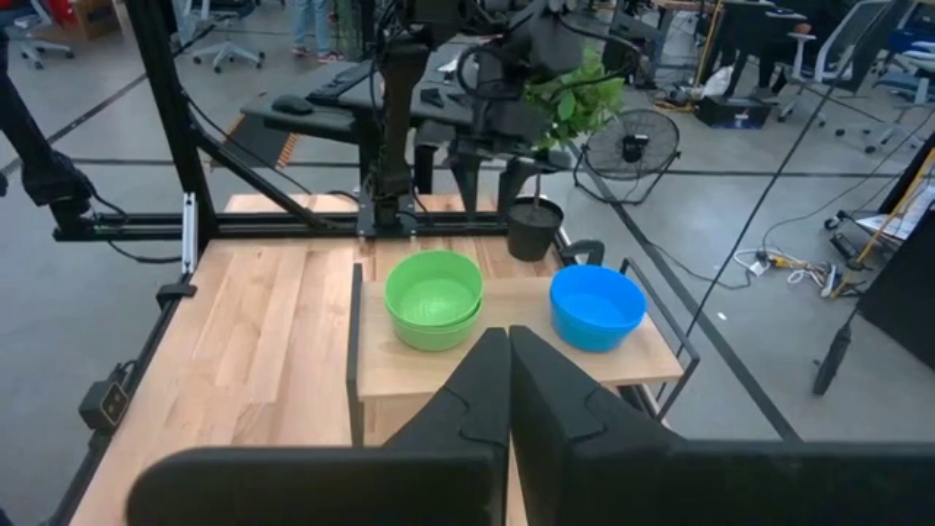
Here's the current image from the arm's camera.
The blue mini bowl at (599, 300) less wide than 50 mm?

no

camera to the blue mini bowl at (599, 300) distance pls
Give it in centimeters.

62.9 cm

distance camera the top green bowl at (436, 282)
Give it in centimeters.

62.9 cm

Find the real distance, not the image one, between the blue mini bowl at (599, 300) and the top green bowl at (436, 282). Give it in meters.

0.218 m

